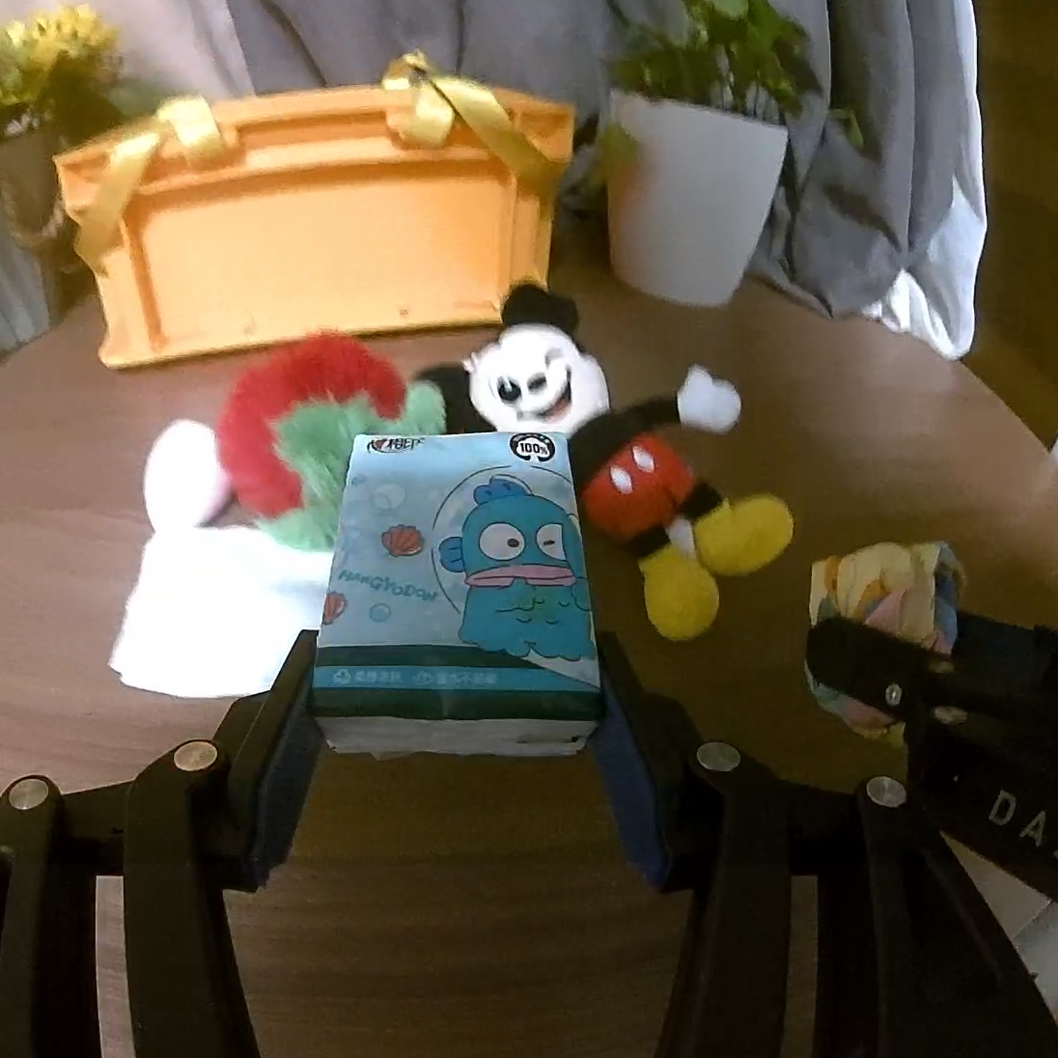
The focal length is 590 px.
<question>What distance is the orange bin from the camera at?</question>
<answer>0.293 m</answer>
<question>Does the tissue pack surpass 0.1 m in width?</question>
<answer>no</answer>
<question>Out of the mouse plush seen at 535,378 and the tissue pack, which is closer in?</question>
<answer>the tissue pack</answer>
